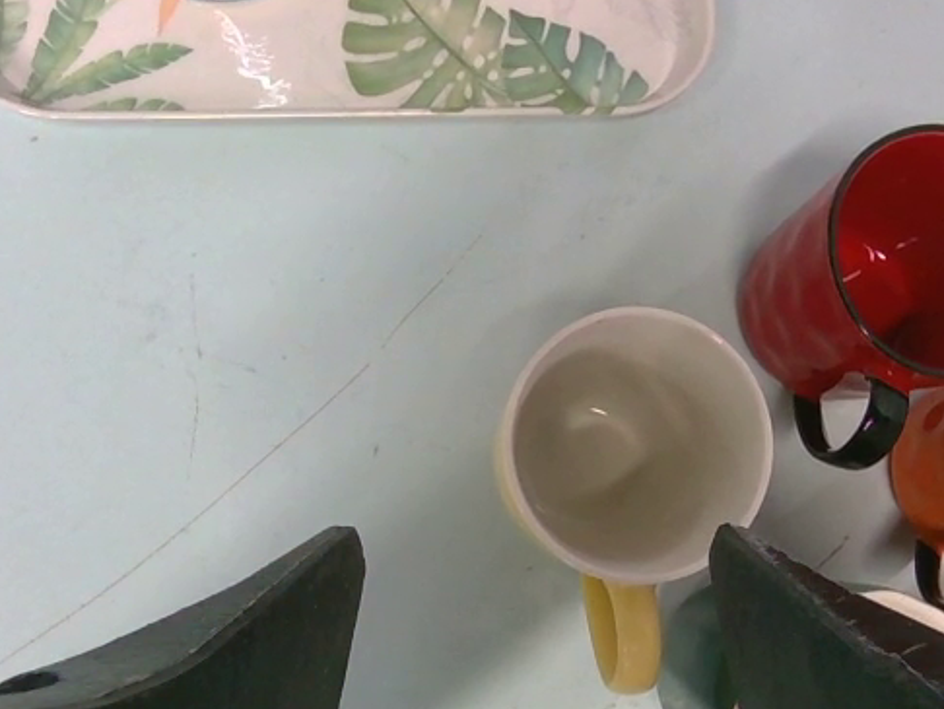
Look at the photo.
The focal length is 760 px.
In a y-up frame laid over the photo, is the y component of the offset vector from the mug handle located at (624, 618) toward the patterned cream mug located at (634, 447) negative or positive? Positive.
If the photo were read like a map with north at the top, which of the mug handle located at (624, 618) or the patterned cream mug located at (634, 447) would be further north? The patterned cream mug.
